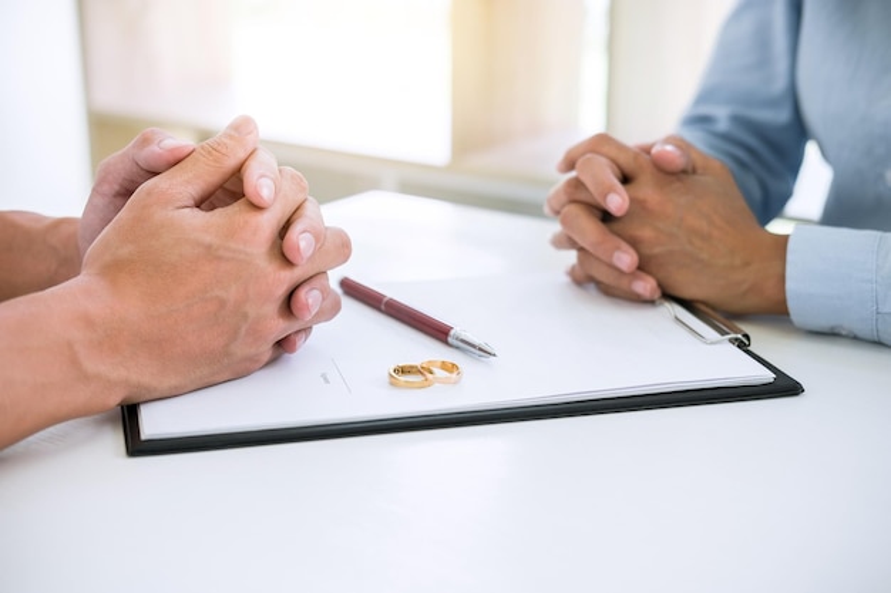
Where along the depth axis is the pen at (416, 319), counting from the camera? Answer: 32.3 inches
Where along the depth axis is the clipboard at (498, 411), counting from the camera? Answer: 28.7 inches
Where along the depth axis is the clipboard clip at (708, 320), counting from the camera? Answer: 33.6 inches
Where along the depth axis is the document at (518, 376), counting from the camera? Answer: 29.8 inches
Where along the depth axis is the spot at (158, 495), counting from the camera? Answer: 26.1 inches
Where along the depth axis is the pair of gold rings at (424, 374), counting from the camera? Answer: 29.5 inches
